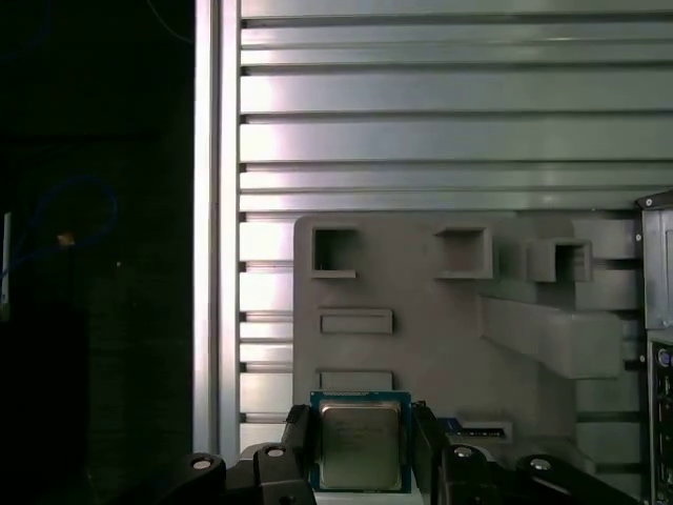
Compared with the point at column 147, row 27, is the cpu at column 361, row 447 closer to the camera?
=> Yes
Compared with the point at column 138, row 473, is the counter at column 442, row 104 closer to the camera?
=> Yes
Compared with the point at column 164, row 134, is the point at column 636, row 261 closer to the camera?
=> Yes
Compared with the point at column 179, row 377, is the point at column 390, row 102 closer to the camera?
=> Yes
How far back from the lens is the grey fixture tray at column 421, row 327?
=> The depth is 32.1 cm.
